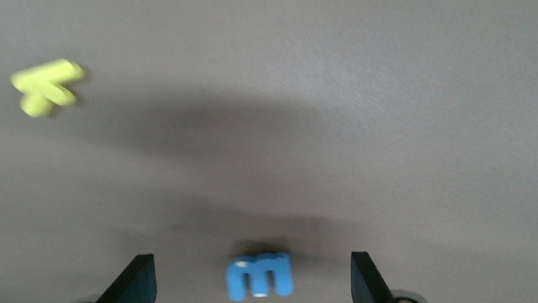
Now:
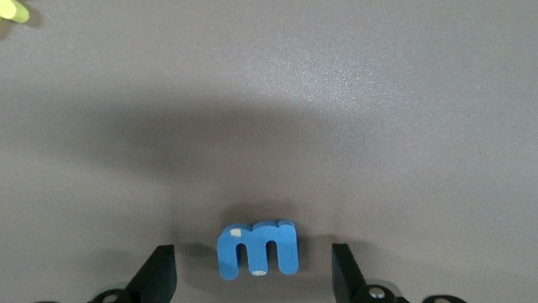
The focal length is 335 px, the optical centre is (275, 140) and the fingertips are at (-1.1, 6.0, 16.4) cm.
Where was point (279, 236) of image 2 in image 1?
[276, 266]
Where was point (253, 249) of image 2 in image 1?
[255, 277]
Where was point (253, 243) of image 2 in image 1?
[255, 272]
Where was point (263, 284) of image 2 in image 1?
out of view
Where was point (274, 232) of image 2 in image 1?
[272, 263]
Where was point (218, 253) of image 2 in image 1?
[226, 280]
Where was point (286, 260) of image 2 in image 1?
[283, 284]
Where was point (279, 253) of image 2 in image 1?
[276, 279]
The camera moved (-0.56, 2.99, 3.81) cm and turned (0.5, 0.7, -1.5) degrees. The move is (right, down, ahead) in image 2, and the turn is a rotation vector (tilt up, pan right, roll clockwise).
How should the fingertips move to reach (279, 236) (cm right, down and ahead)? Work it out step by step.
Same point in image 1: (276, 266)
Lens distortion: small
With the camera's turn undone = (276, 266) rotated by (-0.5, -0.7, 1.5) degrees = (269, 269)
Shift in y = 269 - 236 = 33 px
Pixels from centre = 269 - 140 = 129 px
Depth = (focal length * move down - pixels from centre * move ahead) / shift = (335 * 2.99 - 129 * 3.81) / 33 = (1001.65 - 491.49) / 33 = 510.16 / 33 = 15.5 cm
Right of the camera = (x - centre x) * depth / focal length = (279 - 275) * 15.5 / 335 = 0.2 cm
Down from the camera = (y - centre y) * depth / focal length = (236 - 140) * 15.5 / 335 = 4.4 cm
Offset = (right, down, depth) - fingertips = (0.2, 4.4, 15.5) - (-1.1, 6.0, 16.4) = (1.3, -1.6, -0.9) cm
Is that point where the fingertips would close? maybe
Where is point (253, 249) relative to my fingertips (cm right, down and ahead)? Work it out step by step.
Same point in image 1: (255, 277)
Lens distortion: small
With the camera's turn undone = (255, 277) rotated by (-0.5, -0.7, 1.5) degrees = (247, 280)
Shift in y = 280 - 249 = 31 px
Pixels from centre = 280 - 140 = 140 px
Depth = (focal length * move down - pixels from centre * move ahead) / shift = (335 * 2.99 - 140 * 3.81) / 31 = (1001.65 - 533.4) / 31 = 468.25 / 31 = 15.1 cm
Right of the camera = (x - centre x) * depth / focal length = (253 - 275) * 15.1 / 335 = -1.0 cm
Down from the camera = (y - centre y) * depth / focal length = (249 - 140) * 15.1 / 335 = 4.9 cm
Offset = (right, down, depth) - fingertips = (-1.0, 4.9, 15.1) - (-1.1, 6.0, 16.4) = (0.1, -1.1, -1.3) cm
Is that point where the fingertips would close? maybe
